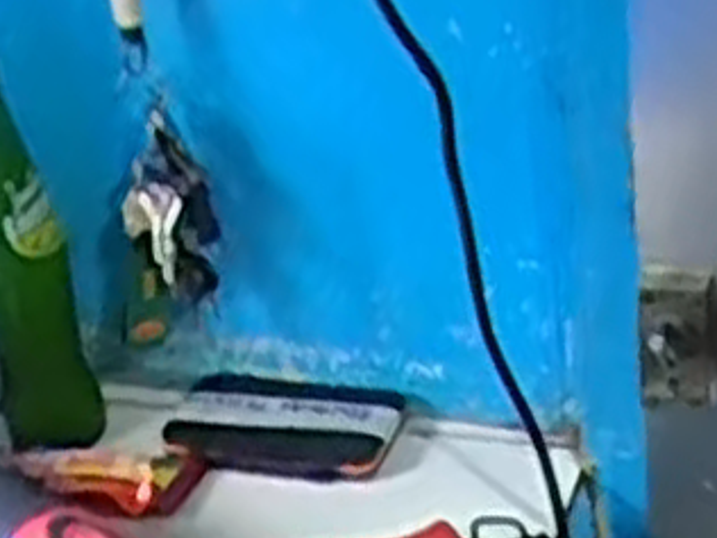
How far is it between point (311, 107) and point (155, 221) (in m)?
0.101

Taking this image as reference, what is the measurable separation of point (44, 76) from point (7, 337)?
141 millimetres

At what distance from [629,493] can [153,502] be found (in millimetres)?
252

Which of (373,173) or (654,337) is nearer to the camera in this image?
(654,337)

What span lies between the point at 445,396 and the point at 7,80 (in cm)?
29.3

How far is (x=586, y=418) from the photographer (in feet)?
2.742

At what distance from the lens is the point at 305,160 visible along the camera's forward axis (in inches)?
33.17

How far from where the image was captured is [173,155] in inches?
32.33

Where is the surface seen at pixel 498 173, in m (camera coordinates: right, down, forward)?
(0.071, -0.049, 0.791)

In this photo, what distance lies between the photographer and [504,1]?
0.739m

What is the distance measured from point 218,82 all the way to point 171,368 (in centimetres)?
19.4

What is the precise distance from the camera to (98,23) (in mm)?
821

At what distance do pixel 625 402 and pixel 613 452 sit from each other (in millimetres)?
31

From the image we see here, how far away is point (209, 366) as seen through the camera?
93.1cm

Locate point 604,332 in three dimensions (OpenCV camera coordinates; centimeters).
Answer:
(12.9, 3.4, 81.1)

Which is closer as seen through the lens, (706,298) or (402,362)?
(706,298)

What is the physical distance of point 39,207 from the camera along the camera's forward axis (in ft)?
2.698

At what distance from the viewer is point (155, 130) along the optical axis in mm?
808

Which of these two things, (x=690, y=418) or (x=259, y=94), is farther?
(x=259, y=94)

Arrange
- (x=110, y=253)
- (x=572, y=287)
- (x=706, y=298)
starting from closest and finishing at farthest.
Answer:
(x=706, y=298) < (x=572, y=287) < (x=110, y=253)

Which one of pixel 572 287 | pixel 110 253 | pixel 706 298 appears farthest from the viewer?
pixel 110 253

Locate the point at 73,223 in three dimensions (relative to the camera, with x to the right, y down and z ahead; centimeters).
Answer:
(-15.8, -2.5, 89.1)

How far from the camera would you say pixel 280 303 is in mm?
889
